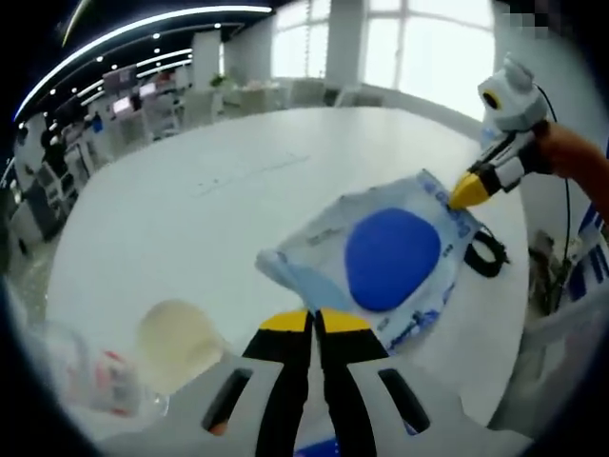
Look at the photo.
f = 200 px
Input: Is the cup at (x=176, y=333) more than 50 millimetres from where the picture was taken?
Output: Yes.
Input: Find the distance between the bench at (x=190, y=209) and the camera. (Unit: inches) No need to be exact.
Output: 12
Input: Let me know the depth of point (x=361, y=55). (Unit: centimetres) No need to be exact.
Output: 195
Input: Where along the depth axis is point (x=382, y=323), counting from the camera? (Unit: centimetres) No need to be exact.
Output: 13
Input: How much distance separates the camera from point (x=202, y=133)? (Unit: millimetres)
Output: 666
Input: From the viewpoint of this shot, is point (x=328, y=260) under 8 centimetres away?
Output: No.
